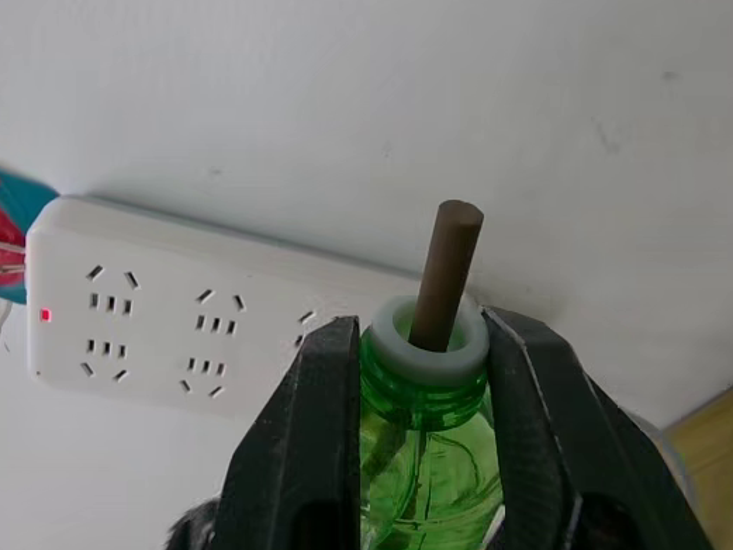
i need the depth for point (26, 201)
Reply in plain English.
Seen from the camera, point (26, 201) lies at a depth of 8.5 in.

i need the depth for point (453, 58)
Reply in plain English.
Seen from the camera, point (453, 58) lies at a depth of 7.6 in.

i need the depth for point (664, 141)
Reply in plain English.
Seen from the camera, point (664, 141) lies at a depth of 8.4 in.

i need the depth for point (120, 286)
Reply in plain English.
Seen from the camera, point (120, 286) lies at a depth of 8.5 in.

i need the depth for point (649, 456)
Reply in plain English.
Seen from the camera, point (649, 456) lies at a depth of 2.5 in.

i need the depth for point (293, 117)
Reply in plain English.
Seen from the camera, point (293, 117) lies at a depth of 7.9 in.

